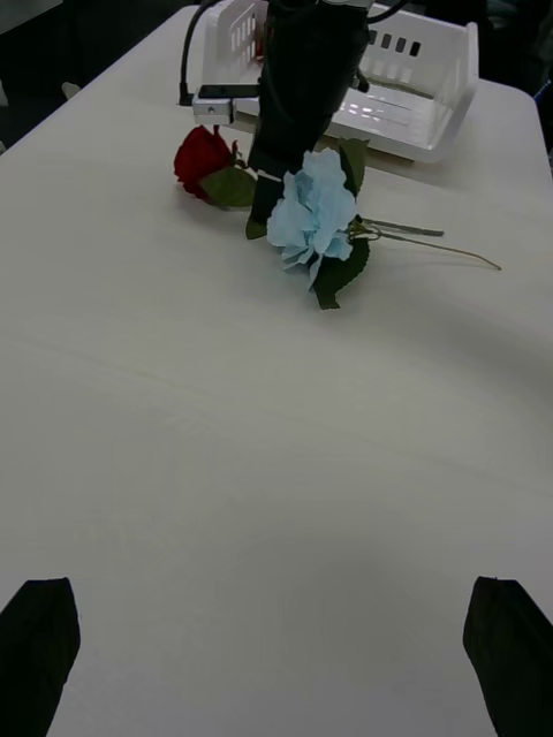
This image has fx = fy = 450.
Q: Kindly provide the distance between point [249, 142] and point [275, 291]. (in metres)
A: The straight-line distance between point [249, 142] and point [275, 291] is 0.295 m.
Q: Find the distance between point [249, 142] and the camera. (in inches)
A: The camera is separated from point [249, 142] by 25.3 in.
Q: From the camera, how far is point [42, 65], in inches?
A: Relative to the camera, point [42, 65] sits at a depth of 86.1 in.
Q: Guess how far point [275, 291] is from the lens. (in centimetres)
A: The estimated depth of point [275, 291] from the camera is 48.0 cm.
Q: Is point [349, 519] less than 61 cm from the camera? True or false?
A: true
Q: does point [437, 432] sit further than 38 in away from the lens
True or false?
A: false
